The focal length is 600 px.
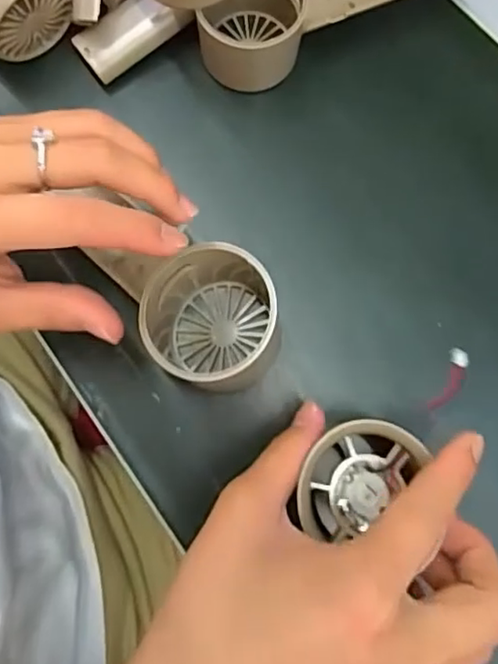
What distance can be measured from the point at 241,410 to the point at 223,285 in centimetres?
6.1

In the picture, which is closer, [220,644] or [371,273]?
[220,644]

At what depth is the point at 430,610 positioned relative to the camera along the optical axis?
22.7cm

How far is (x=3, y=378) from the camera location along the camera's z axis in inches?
17.91

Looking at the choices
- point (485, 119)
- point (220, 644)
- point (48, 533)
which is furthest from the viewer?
point (48, 533)

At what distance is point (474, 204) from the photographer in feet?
1.031

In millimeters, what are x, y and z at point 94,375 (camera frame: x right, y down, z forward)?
(-75, 16, 307)

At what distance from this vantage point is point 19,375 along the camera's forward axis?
46.7 centimetres

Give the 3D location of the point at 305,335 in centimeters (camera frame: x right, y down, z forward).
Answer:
(3.0, -0.3, 32.0)

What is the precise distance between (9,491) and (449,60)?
37.5cm

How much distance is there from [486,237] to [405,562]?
0.569ft

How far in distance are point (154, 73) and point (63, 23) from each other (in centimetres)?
5.8

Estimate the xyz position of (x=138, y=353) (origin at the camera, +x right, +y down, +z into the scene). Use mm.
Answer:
(-54, 5, 309)

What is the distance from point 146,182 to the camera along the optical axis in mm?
215

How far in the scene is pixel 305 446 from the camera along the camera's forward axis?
0.843 ft

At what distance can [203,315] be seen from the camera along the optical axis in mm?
303

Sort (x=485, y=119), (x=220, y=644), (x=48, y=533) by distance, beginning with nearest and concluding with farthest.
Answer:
(x=220, y=644)
(x=485, y=119)
(x=48, y=533)

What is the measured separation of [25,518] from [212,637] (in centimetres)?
22.1

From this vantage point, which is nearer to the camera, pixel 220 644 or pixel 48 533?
pixel 220 644

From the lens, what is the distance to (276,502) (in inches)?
9.63

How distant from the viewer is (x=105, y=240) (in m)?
0.206

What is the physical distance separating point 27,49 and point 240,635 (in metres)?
0.290

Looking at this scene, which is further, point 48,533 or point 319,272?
point 48,533
